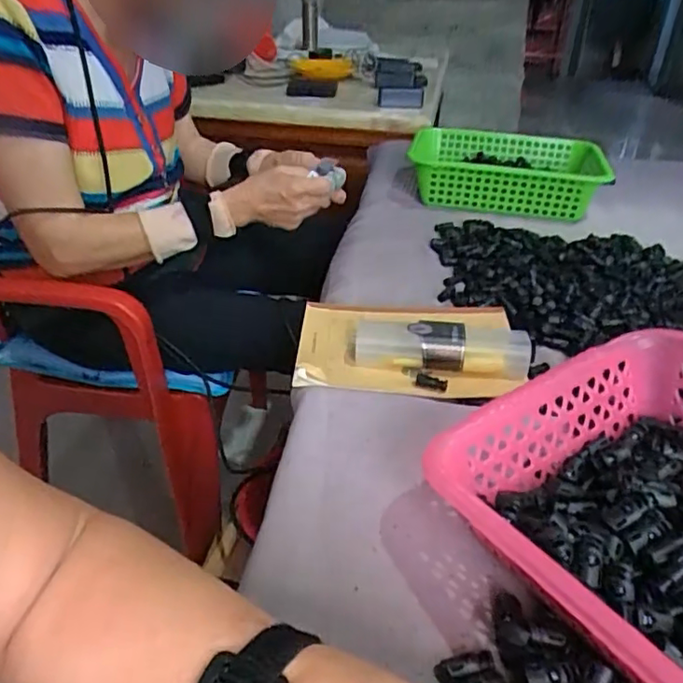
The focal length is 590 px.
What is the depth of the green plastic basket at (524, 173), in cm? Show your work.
Edge pixels: (408, 158), (615, 177)
Physical span: about 33.0 cm
Span in the image = sqrt((615 - 408)^2 + (177 - 158)^2) = 208 px
Distance from the camera = focal length * physical span / span in the image = 590 * 33.0 / 208 = 93.6 cm
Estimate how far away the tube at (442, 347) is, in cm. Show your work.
Edge pixels: (354, 340), (531, 356)
Physical span: about 16.1 cm
Span in the image = sqrt((531 - 354)^2 + (356 - 340)^2) = 178 px
Distance from the camera = focal length * physical span / span in the image = 590 * 16.1 / 178 = 53.4 cm
